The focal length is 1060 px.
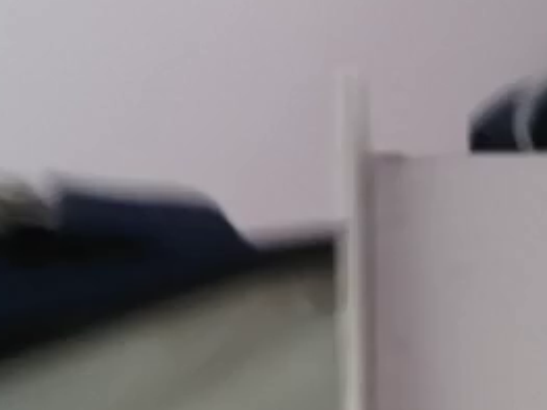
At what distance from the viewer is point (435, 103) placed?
556mm

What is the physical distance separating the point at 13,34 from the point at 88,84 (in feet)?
0.163

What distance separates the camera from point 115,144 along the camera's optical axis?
0.614 meters

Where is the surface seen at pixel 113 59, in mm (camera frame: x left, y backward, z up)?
(86, -564, 78)

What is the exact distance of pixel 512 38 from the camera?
51.5cm

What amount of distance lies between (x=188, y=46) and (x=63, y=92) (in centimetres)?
8.5

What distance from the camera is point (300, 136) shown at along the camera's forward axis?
1.929ft

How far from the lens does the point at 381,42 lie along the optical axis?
1.737 ft

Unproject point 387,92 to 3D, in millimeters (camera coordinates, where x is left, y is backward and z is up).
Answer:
(-60, -555, 59)

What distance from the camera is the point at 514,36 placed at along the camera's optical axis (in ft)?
1.684

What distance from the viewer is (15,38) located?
562 mm

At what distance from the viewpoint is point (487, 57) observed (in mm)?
526

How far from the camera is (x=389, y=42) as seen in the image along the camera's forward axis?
0.529m

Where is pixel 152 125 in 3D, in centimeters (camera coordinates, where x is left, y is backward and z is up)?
(6.8, -59.8, 4.4)
